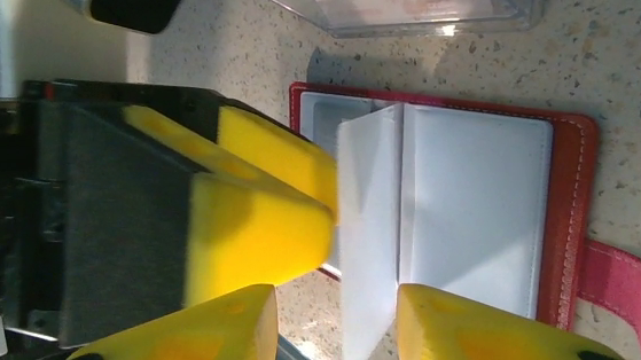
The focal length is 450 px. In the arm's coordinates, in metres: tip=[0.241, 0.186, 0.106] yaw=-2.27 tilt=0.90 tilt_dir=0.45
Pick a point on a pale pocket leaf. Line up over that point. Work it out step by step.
Pale pocket leaf: at (368, 239)
Going straight down, the gripper lands at: (535, 218)
Gap right in the image ≈ -0.050 m
Gap up in the image ≈ -0.013 m
Image right, in the arm's axes = (cos(yaw), sin(yaw)) = (cos(-2.27), sin(-2.27)) = (-0.644, -0.765)
Image up, in the arm's axes = (-sin(yaw), cos(yaw)) = (0.765, -0.644)
Move = gap right × image right + gap up × image up = -0.050 × (-0.644, -0.765) + (-0.013) × (0.765, -0.644) = (0.022, 0.047) m
New position = tip + move = (0.241, 0.186) + (0.022, 0.047) = (0.263, 0.233) m
Distance to move = √(0.022² + 0.047²) = 0.052 m
Lined up before moving (within 0.02 m)? 0.052 ≥ 0.02, so no
